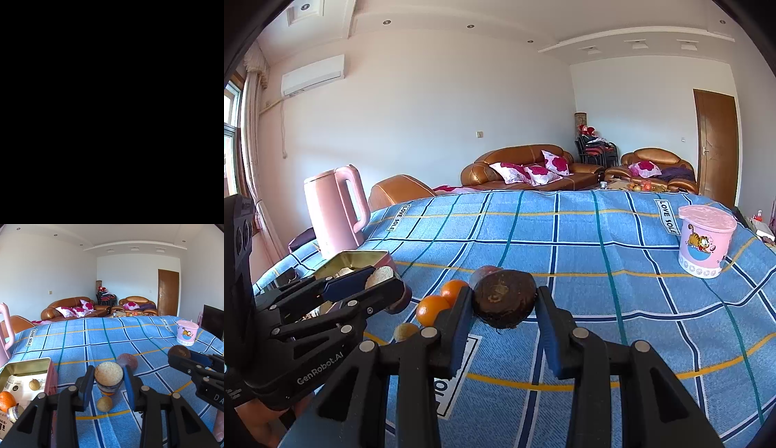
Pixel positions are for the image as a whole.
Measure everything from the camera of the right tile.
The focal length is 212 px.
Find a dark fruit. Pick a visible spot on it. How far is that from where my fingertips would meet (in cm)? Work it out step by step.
Where the fingertips would meet: pixel (504, 295), depth ≈ 12.9 cm
Dark fruit: pixel (503, 298), depth ≈ 10.4 cm
Forward = object depth − fingertip depth = 10.4 − 12.9 = -2.5 cm
Right of the fingertips ≈ -0.1 cm
Down from the fingertips ≈ -0.6 cm
Straight-line distance = √(forward² + right² + down²) = √((-2.5)² + (-0.1)² + (-0.6)²) = 2.6 cm
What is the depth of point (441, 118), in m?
2.274
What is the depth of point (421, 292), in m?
0.271
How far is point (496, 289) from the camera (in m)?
0.109
